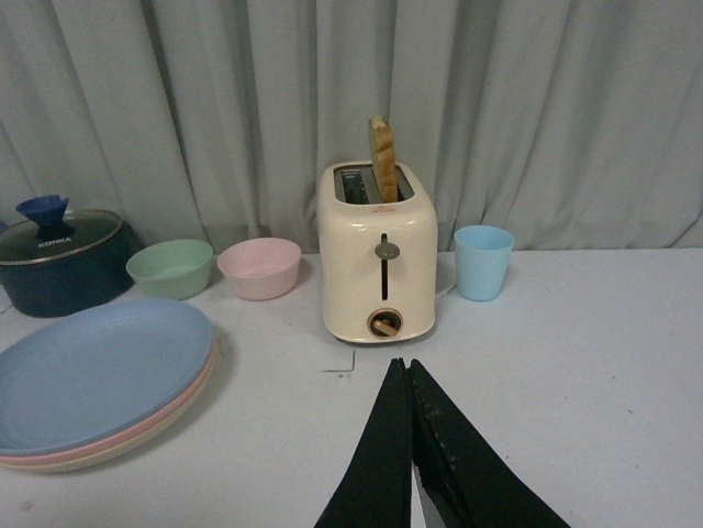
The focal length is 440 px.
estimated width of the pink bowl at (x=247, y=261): 11.2 cm
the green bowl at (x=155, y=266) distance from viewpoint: 66.0 cm
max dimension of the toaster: 18.3 cm
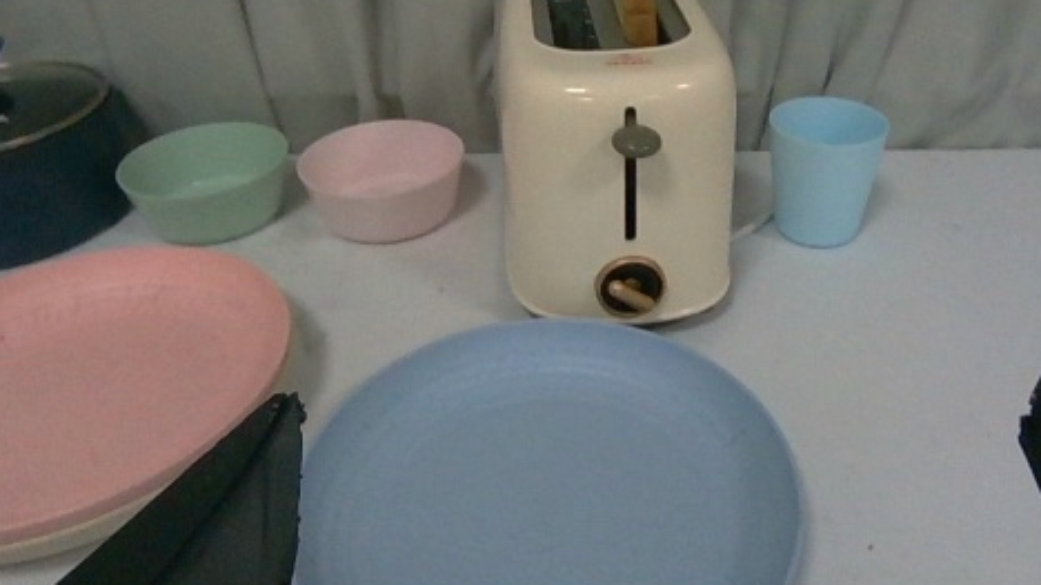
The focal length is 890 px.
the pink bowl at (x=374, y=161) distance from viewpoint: 68.1 cm
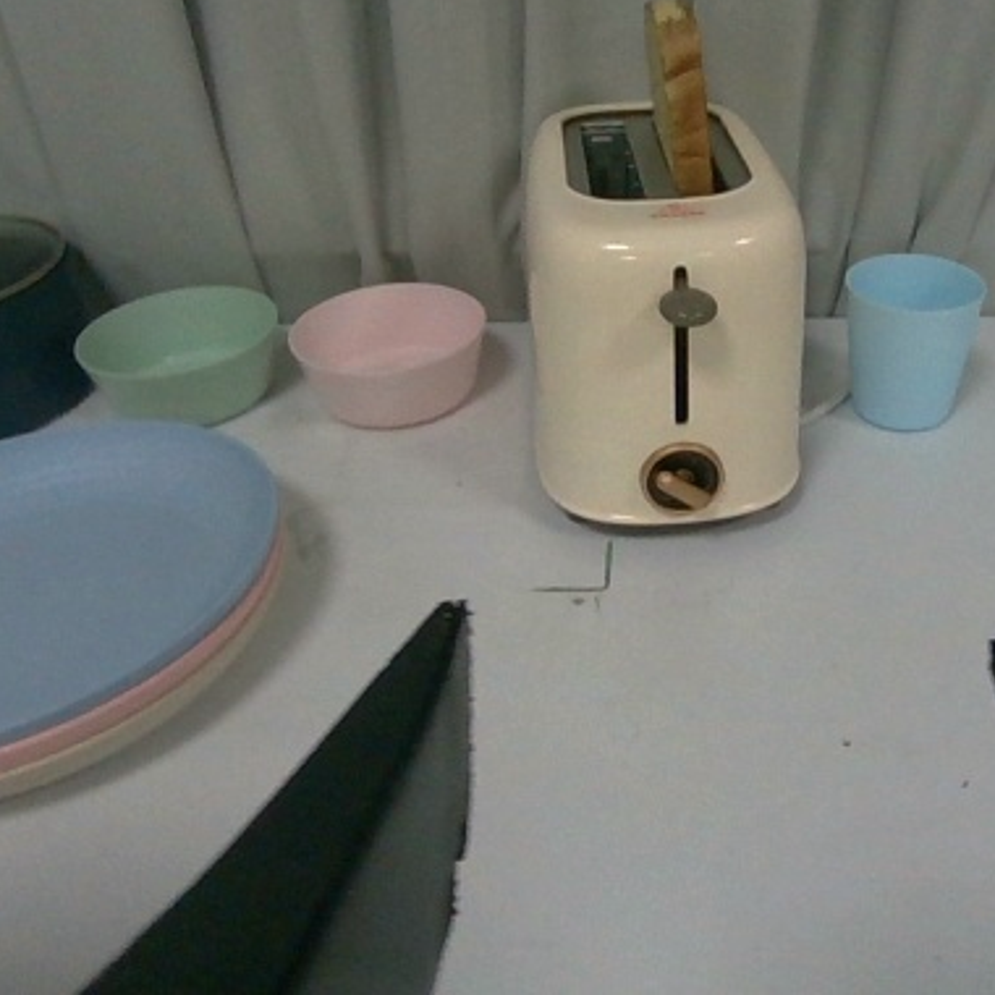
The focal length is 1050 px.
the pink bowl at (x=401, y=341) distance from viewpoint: 68.0 cm
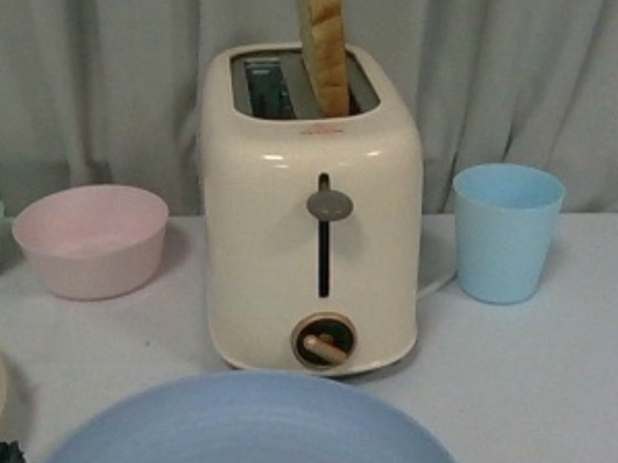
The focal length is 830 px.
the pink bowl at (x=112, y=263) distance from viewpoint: 60.2 cm
